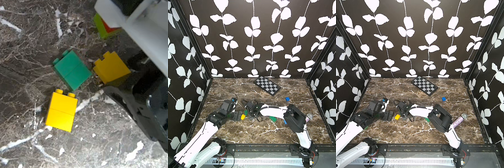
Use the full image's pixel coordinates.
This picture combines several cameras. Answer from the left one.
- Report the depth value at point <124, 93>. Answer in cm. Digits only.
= 17.9
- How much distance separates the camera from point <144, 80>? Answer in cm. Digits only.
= 17.7
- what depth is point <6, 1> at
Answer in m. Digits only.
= 0.242
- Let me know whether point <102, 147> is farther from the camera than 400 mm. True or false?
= false
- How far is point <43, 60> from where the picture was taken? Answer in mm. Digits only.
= 246
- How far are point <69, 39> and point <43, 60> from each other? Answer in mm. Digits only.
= 46
